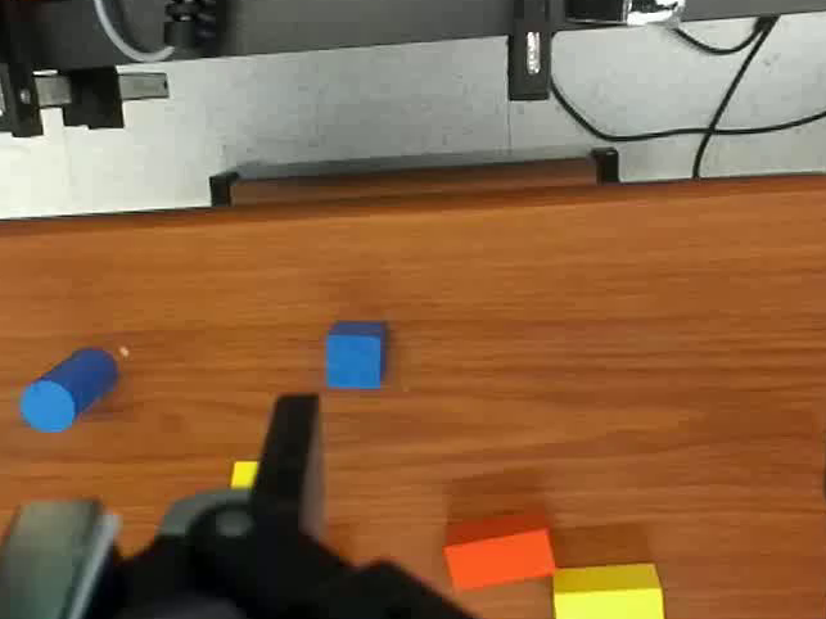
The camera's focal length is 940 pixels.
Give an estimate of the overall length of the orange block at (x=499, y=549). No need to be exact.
61 millimetres

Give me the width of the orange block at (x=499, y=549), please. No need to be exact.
37 millimetres

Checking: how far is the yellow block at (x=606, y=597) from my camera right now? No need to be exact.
539 millimetres

